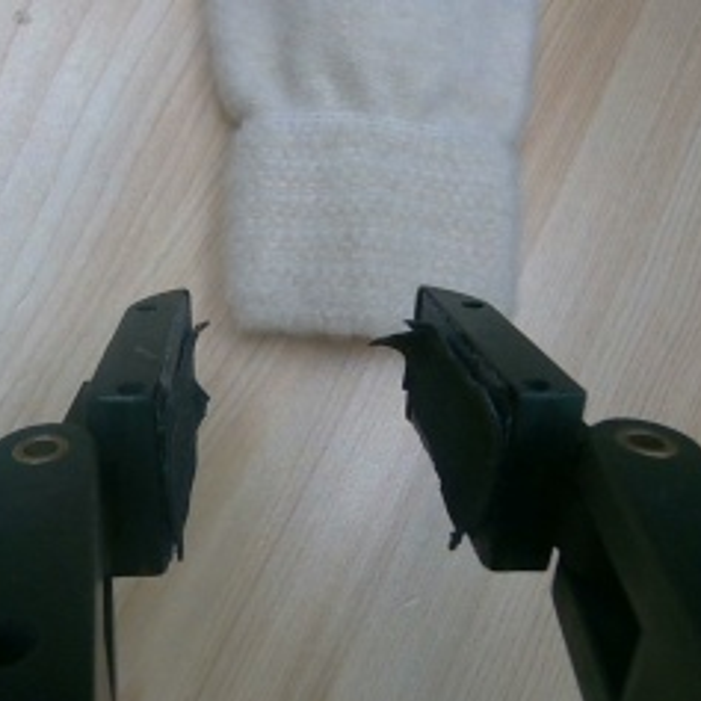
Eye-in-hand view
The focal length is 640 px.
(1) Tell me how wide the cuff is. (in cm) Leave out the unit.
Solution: 7.4
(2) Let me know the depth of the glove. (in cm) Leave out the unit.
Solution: 15.7
